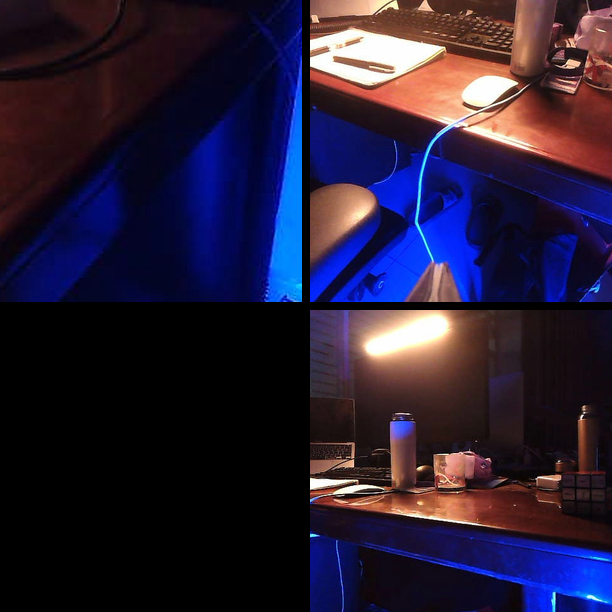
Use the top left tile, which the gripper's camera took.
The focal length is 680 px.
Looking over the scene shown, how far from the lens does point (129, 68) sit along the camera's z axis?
0.421 metres

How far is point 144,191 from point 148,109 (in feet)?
0.152

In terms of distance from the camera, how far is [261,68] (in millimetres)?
515

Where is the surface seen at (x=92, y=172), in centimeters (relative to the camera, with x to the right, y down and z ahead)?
(-2.9, 1.1, 34.1)

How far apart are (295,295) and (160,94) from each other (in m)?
0.166

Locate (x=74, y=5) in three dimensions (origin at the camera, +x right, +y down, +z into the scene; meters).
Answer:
(-0.055, -0.105, 0.505)

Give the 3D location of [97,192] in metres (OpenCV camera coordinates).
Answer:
(-0.027, 0.021, 0.346)

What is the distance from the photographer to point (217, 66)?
446 millimetres

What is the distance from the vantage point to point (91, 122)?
36.9 cm

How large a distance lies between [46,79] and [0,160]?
0.283 feet

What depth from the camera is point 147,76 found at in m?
0.413

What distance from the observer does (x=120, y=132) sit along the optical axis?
36.5 cm

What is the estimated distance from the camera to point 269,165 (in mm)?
849

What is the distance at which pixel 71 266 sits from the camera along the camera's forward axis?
0.338 metres

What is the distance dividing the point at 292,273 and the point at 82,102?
0.179 metres

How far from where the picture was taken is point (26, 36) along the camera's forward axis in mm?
458

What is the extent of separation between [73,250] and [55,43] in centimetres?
16.7
